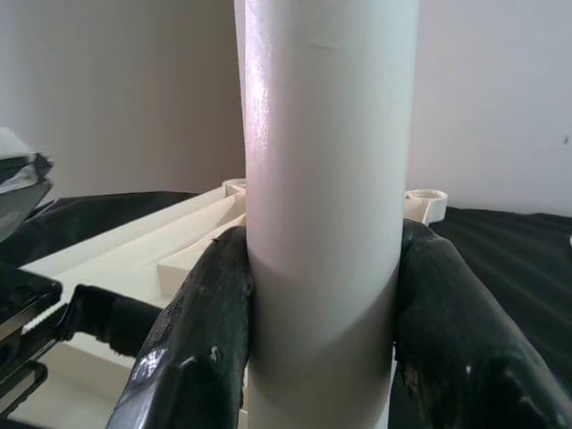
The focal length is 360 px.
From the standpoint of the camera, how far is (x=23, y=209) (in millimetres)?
123

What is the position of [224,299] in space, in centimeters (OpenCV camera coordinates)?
(-1.1, 1.6, 6.4)

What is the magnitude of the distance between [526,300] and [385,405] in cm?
31.0

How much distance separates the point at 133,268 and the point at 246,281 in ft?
1.062

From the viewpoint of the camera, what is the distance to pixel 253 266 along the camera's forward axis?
75 millimetres

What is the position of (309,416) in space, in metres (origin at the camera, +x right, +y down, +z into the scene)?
(0.005, 0.042, 0.075)

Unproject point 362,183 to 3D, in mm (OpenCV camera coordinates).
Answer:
(14, -5, 65)

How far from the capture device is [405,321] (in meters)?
0.066

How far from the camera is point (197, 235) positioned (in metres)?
0.459

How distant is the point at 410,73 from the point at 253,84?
0.098ft

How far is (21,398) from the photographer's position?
13.0cm

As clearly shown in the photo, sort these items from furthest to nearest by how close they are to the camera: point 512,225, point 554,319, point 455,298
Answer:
point 512,225, point 554,319, point 455,298

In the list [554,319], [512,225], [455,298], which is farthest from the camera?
[512,225]

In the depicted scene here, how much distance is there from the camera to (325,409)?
2.89 inches

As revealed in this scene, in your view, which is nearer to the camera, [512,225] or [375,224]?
[375,224]

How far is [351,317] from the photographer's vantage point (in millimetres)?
68

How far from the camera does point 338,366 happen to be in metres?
0.071

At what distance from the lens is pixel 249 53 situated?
70 millimetres

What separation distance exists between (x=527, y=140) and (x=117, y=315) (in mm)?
628

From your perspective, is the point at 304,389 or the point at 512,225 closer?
the point at 304,389

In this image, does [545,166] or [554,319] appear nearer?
[554,319]
